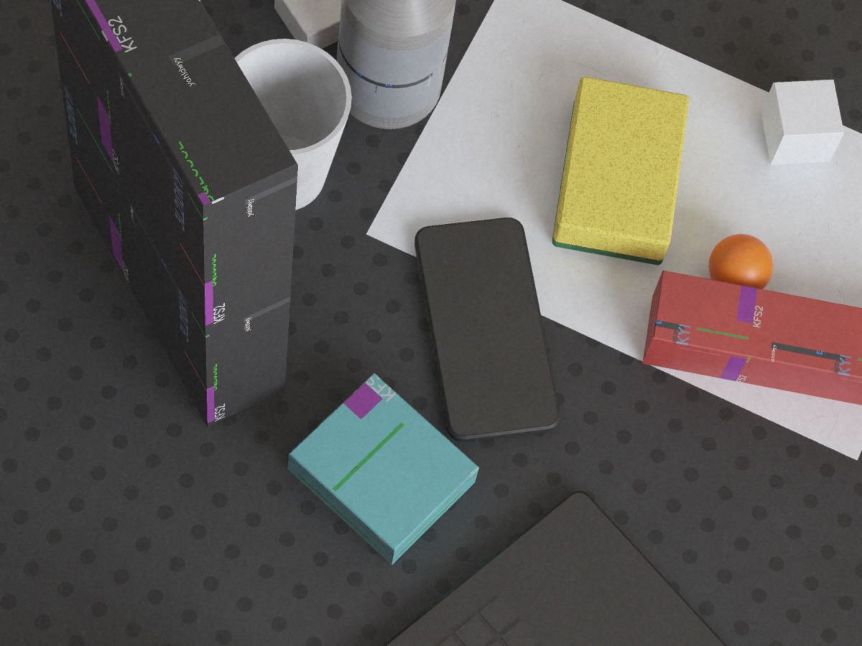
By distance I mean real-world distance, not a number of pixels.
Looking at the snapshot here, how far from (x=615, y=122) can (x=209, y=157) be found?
39.8 centimetres

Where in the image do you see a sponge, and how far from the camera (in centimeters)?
[621,171], 145.7 centimeters

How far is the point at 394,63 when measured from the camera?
1418 mm

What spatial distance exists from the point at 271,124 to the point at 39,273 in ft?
1.071

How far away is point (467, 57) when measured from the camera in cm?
151.8

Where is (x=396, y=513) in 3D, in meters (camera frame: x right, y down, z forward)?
(-0.020, 0.111, 1.358)

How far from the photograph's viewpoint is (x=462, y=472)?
137.2cm

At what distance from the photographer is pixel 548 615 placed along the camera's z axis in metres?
1.356

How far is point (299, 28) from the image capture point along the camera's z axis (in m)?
1.493

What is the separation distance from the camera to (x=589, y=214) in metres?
1.443

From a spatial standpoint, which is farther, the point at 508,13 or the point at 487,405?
the point at 508,13

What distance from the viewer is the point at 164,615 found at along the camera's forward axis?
1.350 metres

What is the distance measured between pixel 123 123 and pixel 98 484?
0.255 m

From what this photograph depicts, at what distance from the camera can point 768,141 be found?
1505 mm

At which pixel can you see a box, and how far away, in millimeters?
(382, 468), 1369 millimeters

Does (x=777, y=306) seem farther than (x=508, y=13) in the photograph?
No

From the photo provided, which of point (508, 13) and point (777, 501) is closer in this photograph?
point (777, 501)

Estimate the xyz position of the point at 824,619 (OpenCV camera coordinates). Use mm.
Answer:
(232, 175, 1381)

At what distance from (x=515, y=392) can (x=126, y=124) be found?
0.323 meters
